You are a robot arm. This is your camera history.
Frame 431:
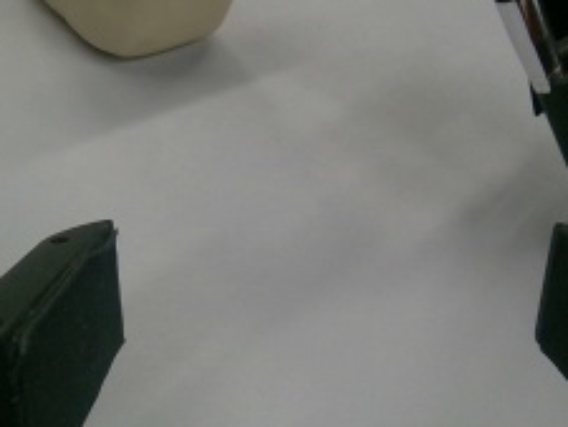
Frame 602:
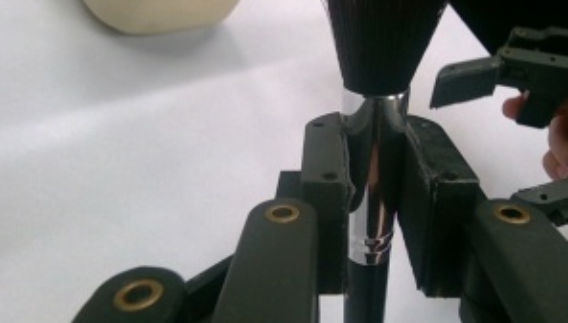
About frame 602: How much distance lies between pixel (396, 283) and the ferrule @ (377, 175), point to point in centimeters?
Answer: 15.5
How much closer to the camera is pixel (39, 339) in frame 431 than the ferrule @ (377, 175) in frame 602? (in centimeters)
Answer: 2.1
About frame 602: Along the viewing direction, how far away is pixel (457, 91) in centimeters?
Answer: 21.6
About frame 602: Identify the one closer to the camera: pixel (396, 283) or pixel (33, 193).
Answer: pixel (33, 193)
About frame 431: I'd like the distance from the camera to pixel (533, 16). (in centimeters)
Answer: 20.3
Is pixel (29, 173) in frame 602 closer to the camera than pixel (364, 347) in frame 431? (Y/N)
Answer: Y
